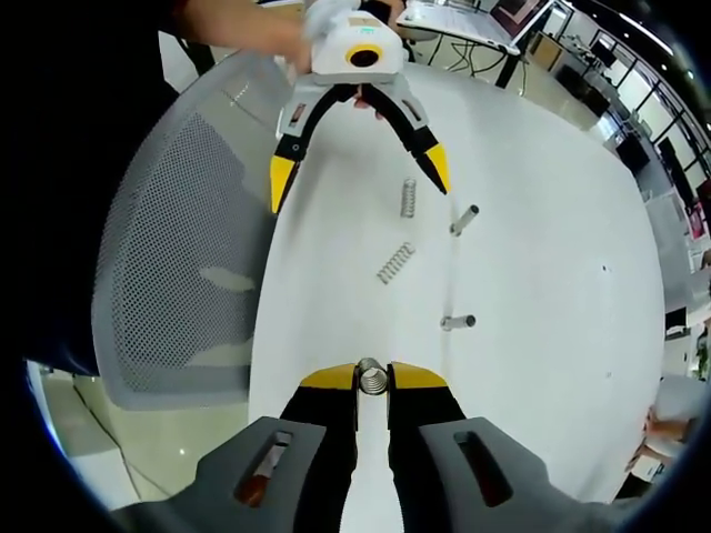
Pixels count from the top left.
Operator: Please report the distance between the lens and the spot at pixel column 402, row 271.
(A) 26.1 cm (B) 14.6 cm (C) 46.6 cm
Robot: (A)
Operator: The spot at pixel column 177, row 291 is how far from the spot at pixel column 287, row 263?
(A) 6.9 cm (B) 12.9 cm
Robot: (B)
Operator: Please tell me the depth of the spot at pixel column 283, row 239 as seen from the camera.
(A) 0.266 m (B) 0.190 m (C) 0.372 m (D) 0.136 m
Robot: (A)
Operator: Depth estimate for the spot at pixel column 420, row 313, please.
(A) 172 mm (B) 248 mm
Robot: (B)
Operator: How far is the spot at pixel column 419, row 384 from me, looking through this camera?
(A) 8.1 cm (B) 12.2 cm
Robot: (A)
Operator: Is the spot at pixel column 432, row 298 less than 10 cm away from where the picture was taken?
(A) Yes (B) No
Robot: (B)
